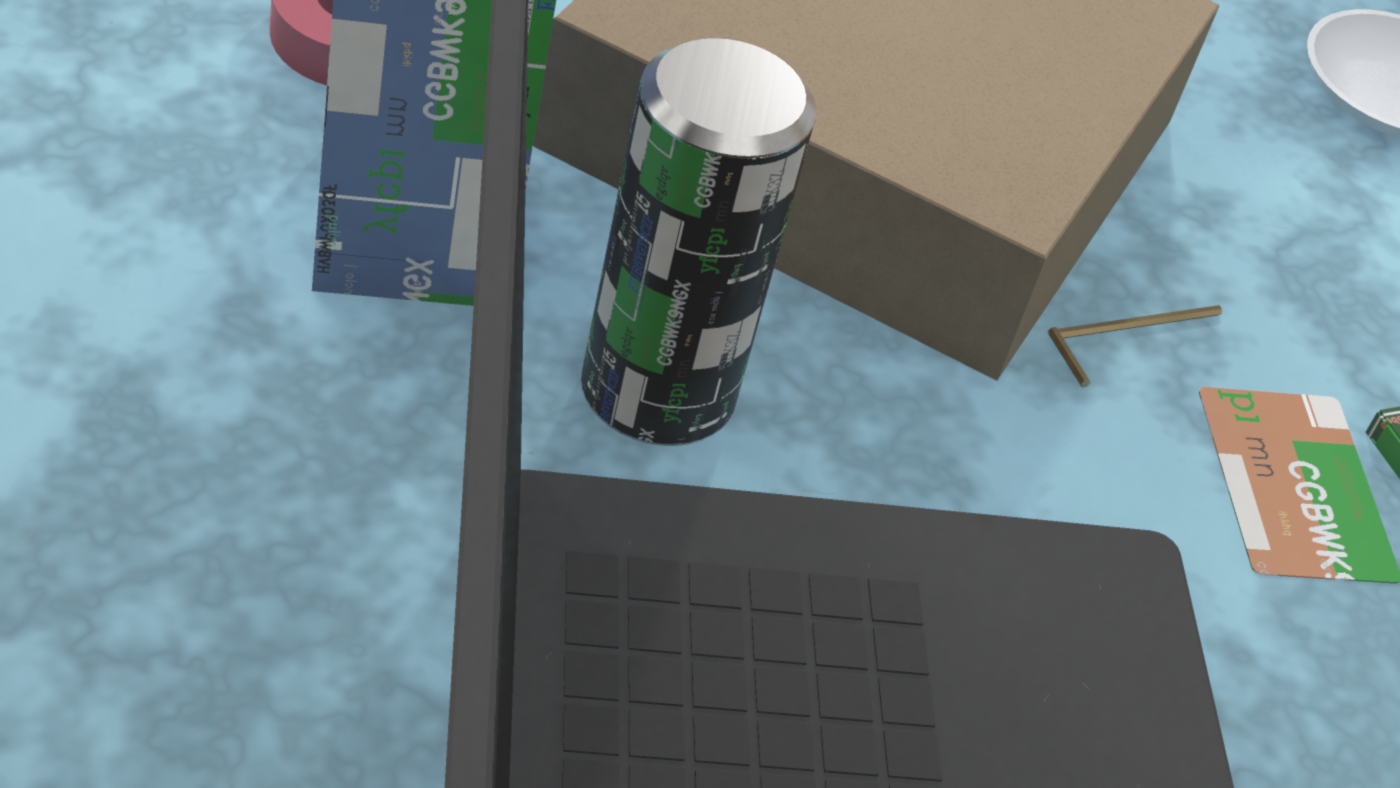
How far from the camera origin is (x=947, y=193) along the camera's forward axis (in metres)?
0.757

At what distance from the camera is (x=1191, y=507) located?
761 mm

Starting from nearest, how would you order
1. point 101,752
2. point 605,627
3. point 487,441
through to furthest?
point 487,441
point 101,752
point 605,627

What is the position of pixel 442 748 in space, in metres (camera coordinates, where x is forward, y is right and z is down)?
(0.640, -0.074, 0.102)

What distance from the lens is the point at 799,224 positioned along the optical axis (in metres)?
0.787

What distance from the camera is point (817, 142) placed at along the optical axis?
763 mm

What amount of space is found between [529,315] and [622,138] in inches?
3.18

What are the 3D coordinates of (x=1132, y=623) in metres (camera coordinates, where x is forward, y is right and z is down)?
(0.704, 0.137, 0.073)

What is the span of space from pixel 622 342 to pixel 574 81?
0.135 meters

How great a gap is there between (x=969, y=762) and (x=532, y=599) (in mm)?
138

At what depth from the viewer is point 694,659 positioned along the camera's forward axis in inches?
26.10

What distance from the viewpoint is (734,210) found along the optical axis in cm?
65.7

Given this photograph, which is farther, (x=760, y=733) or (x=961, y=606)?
(x=961, y=606)

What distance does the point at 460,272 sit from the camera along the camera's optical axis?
2.470ft

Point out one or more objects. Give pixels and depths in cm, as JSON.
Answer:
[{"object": "hex key", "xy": [1116, 326], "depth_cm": 81.4}, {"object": "card", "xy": [1298, 486], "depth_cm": 77.6}]

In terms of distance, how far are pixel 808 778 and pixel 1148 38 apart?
1.136 ft

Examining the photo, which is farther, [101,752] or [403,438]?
[403,438]

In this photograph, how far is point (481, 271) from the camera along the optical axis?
471 mm
